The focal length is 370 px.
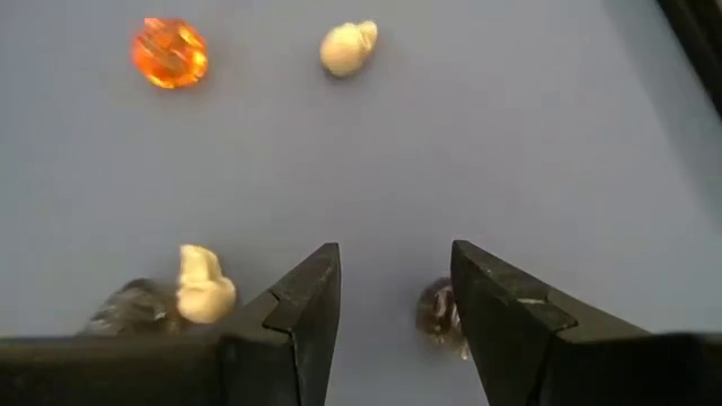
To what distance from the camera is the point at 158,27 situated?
12.4 cm

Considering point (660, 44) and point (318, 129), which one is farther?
point (660, 44)

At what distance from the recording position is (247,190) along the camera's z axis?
128 mm

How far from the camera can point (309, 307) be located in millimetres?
68

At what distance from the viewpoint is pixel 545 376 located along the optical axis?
0.06 m

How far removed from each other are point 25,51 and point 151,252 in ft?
0.28

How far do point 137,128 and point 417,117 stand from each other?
0.333 feet

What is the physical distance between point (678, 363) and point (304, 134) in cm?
11.7

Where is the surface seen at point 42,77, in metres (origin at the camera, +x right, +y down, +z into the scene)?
(-0.112, -0.045, 0.129)

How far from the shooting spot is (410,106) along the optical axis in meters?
0.14

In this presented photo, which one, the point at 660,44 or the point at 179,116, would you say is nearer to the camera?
the point at 179,116

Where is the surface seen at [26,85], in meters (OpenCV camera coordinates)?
(-0.117, -0.042, 0.128)

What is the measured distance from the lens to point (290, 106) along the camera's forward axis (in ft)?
0.44

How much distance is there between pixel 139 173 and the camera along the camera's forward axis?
4.95 inches

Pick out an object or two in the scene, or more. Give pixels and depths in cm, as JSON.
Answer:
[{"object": "small dark translucent trinket", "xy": [434, 312], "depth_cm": 12.6}, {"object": "cream skull trinket", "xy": [203, 285], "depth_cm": 11.0}]

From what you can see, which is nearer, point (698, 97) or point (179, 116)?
point (179, 116)

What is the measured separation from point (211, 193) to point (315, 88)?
2.11 inches

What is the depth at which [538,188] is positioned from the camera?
138 millimetres
